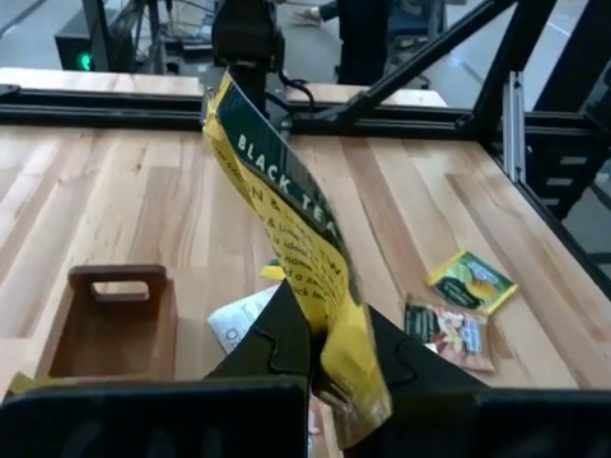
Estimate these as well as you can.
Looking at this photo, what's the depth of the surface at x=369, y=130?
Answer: Depth: 61.6 centimeters.
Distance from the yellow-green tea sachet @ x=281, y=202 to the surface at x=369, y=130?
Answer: They're about 56.5 centimeters apart.
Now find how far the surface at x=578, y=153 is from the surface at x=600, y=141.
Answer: The distance is about 3.6 centimeters.
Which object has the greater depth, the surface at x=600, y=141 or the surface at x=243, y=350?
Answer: The more distant is the surface at x=600, y=141.
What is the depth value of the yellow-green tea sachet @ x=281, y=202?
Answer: Maybe 7.8 centimeters.
